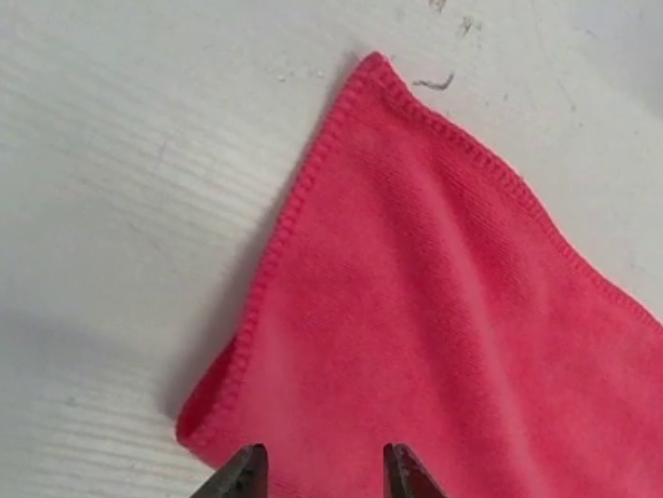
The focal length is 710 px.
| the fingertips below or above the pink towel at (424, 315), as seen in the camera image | below |
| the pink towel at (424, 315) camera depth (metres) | 0.25 |
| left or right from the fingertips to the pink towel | right |
